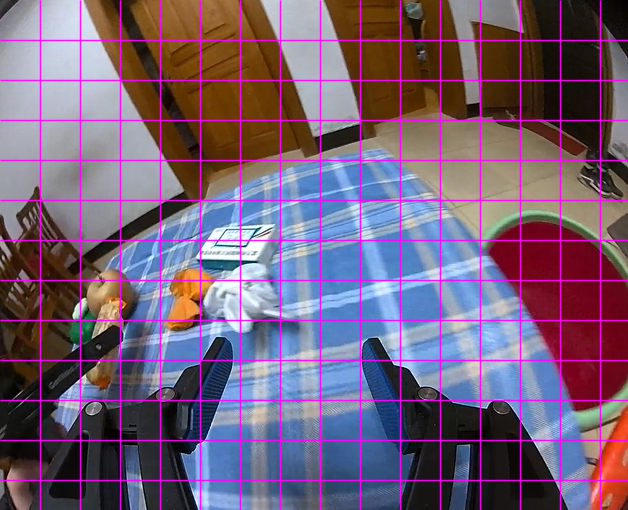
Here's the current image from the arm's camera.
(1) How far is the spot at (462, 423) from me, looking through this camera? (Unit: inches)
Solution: 2.4
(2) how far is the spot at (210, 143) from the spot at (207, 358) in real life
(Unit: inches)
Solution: 87.2
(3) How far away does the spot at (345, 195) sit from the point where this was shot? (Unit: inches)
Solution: 12.0
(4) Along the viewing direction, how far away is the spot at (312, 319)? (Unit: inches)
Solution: 8.0
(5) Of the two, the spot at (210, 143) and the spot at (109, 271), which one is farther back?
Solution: spot at (210, 143)
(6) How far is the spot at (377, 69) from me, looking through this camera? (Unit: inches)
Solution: 65.9
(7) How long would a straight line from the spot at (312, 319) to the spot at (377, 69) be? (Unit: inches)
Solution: 86.4
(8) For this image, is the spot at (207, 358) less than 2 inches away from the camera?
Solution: no
